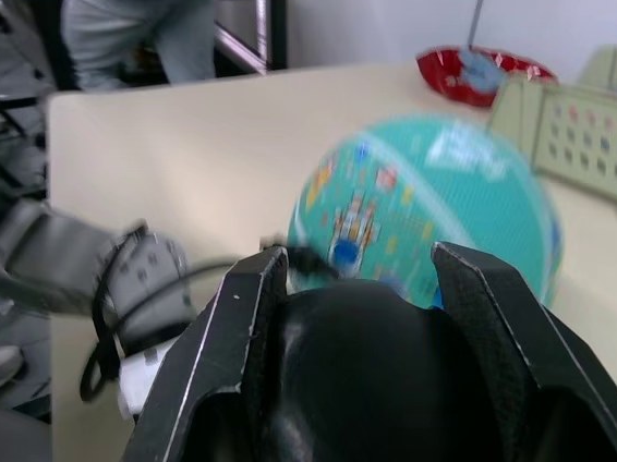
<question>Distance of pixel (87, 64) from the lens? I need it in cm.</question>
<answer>127.1 centimeters</answer>
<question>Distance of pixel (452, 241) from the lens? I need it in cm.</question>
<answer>19.9 centimeters</answer>
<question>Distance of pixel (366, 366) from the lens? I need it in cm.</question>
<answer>7.0 centimeters</answer>
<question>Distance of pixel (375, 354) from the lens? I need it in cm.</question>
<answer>7.2 centimeters</answer>
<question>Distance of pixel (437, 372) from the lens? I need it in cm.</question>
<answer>7.0 centimeters</answer>
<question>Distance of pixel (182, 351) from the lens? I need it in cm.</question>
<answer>6.4 centimeters</answer>
